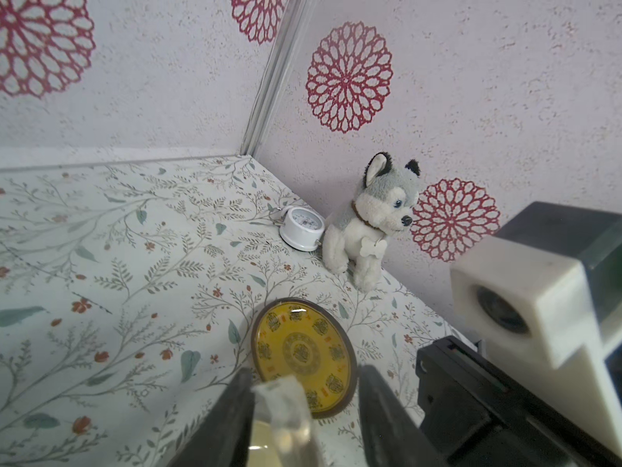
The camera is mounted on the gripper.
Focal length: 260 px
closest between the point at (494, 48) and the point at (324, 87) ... The point at (494, 48).
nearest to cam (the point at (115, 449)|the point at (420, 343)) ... The point at (115, 449).
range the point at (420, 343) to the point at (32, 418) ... 0.495 m.
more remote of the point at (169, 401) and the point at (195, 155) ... The point at (195, 155).
